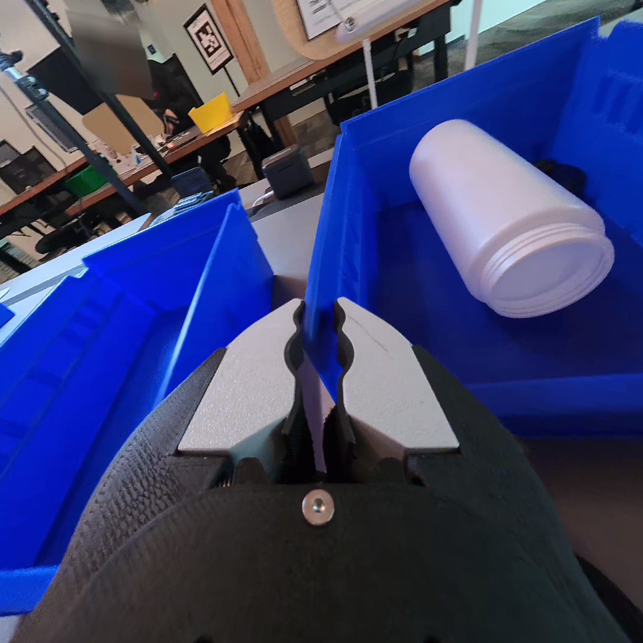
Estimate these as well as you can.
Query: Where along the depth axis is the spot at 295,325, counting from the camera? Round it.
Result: Looks like 4 in.
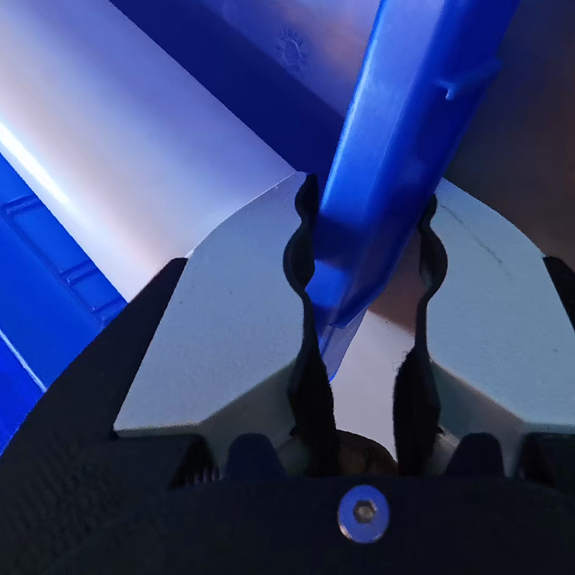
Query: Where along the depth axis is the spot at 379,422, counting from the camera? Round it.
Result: Looks like 9 in.
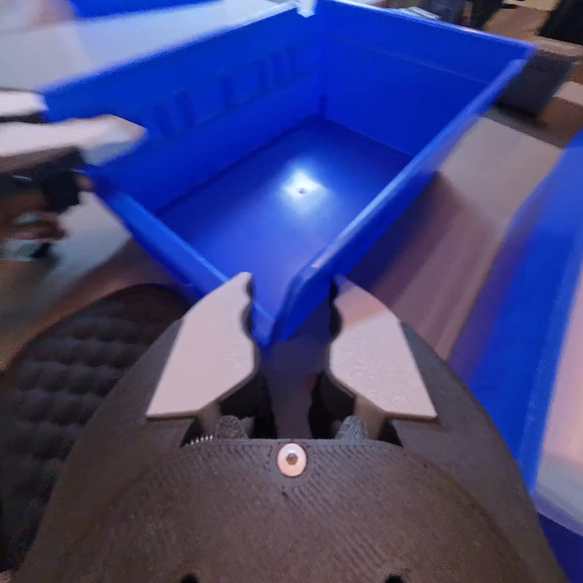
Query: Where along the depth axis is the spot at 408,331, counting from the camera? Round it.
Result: Looks like 3 in.
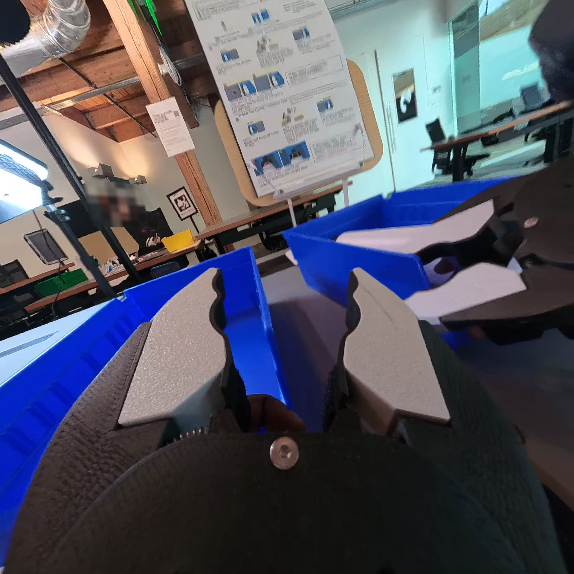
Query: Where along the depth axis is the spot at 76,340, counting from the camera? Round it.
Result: Looks like 10 in.
